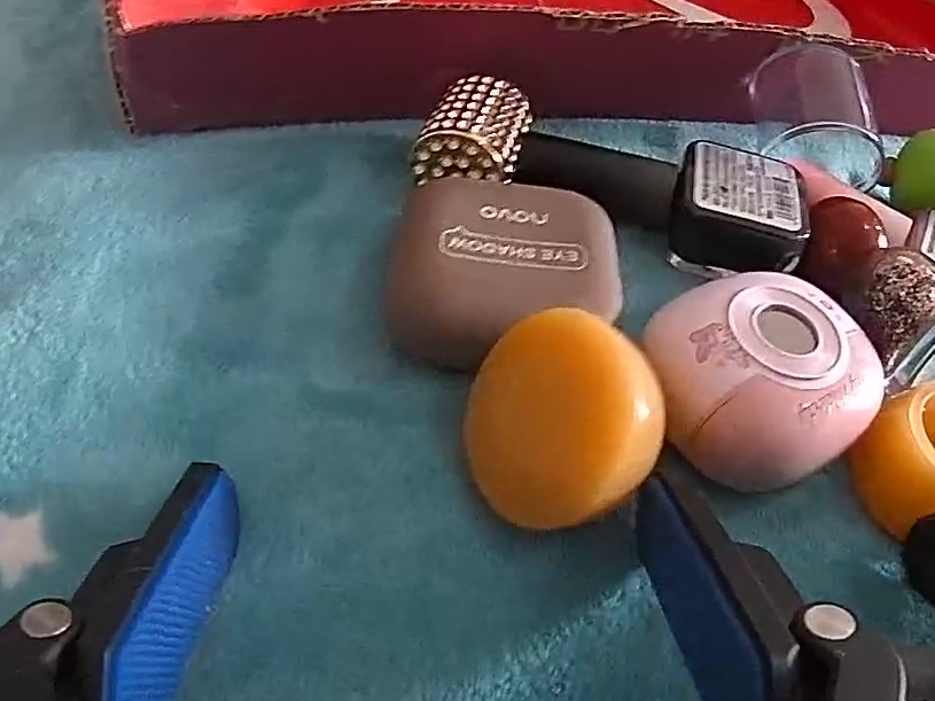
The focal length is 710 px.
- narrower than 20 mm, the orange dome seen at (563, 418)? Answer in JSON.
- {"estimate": false}
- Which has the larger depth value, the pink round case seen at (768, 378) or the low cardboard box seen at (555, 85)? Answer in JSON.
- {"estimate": "low cardboard box"}
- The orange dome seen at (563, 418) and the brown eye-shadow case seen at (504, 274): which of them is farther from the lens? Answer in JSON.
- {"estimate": "brown eye-shadow case"}
